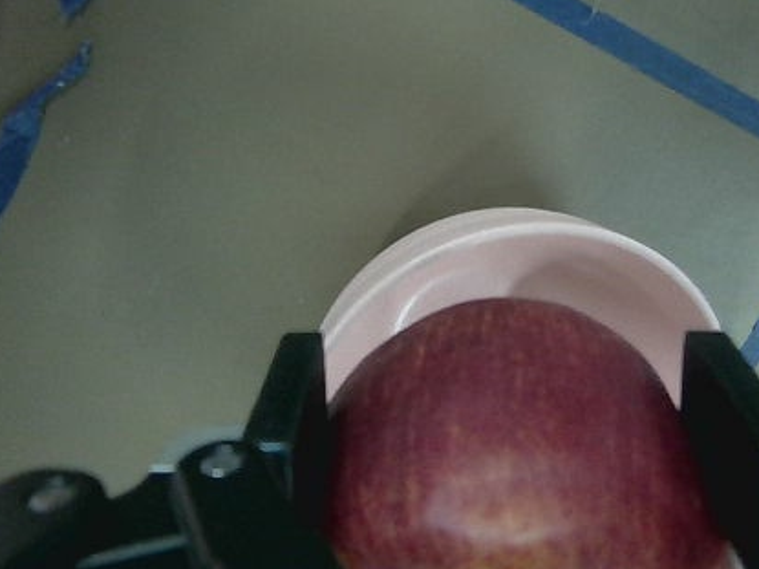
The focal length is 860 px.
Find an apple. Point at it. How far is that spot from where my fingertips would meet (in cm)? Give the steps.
Where the fingertips would meet: at (502, 378), depth ≈ 15.9 cm
Apple: at (513, 474), depth ≈ 14.1 cm
Ahead = object depth − fingertip depth = 14.1 − 15.9 = -1.8 cm
Right of the fingertips ≈ 0.0 cm
Down from the fingertips ≈ 1.2 cm
Straight-line distance = √(ahead² + right² + down²) = √((-1.8)² + 0.0² + 1.2²) = 2.2 cm
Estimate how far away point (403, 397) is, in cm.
15.4
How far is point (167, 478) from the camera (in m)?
0.104
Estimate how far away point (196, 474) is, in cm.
10.5
